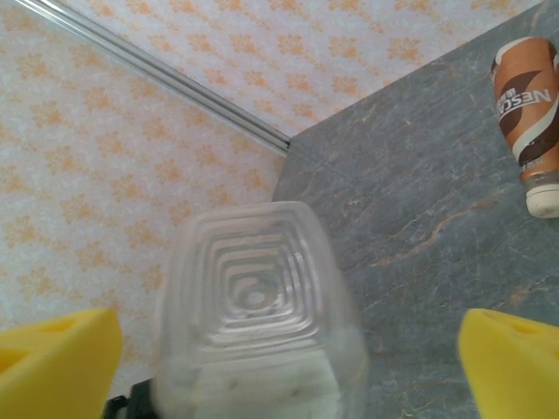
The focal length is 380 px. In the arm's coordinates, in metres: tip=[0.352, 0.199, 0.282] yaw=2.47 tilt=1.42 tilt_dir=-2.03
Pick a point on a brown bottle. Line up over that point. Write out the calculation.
Brown bottle: pixel (531, 120)
Spot straight below the gripper: right of the image
Offset right in the image ≈ 0.056 m, after correcting for the viewing angle (in raw pixels, the point is left of the landing spot)
Offset up in the image ≈ 0.227 m
Image right, in the arm's axes = (cos(yaw), sin(yaw)) = (cos(2.47), sin(2.47)) = (-0.783, 0.622)
Image up, in the arm's axes = (-sin(yaw), cos(yaw)) = (-0.622, -0.783)
Move = offset right × image right + offset up × image up = 0.056 × (-0.783, 0.622) + 0.227 × (-0.622, -0.783) = (-0.185, -0.143) m
Target = tip + move = (0.352, 0.199) + (-0.185, -0.143) = (0.167, 0.056) m
Distance to move = √((-0.185)² + (-0.143)²) = 0.234 m
Lined up before the move (within 0.02 m)? 0.234 ≥ 0.02, so no
